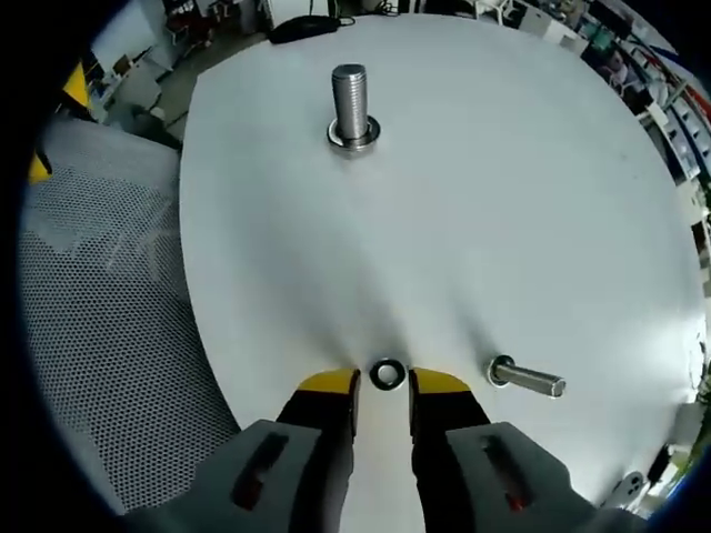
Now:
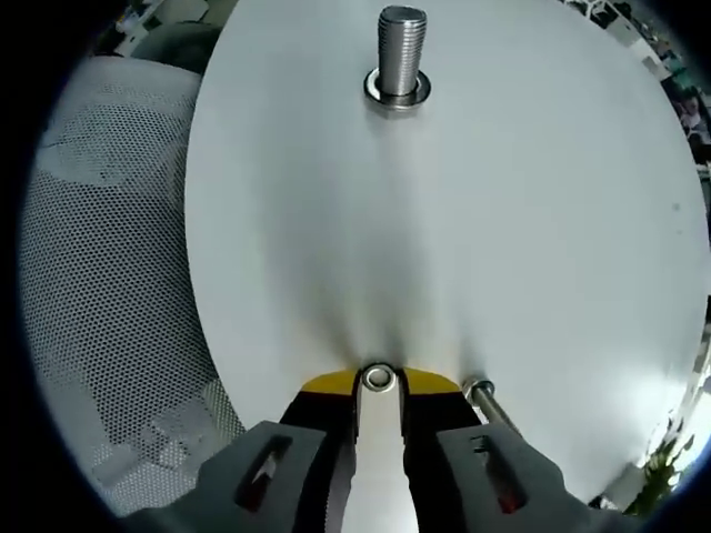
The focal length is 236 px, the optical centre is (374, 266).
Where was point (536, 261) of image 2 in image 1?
[507, 240]
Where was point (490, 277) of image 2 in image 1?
[472, 264]
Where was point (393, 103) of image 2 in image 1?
[353, 145]
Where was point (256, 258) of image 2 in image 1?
[259, 298]
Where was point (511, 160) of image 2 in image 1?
[459, 166]
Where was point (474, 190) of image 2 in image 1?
[436, 198]
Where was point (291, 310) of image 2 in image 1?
[301, 339]
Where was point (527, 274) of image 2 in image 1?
[503, 253]
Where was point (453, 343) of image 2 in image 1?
[460, 332]
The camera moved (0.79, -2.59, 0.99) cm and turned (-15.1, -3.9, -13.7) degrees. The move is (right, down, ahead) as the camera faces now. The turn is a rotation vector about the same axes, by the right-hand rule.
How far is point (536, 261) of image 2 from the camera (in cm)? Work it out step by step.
Match in image 1: (507, 240)
Lens distortion: too large to triangulate
Depth by eye ≈ 11.4 cm
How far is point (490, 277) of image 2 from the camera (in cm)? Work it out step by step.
Match in image 1: (472, 264)
Lens distortion: too large to triangulate
Depth by eye ≈ 11.5 cm
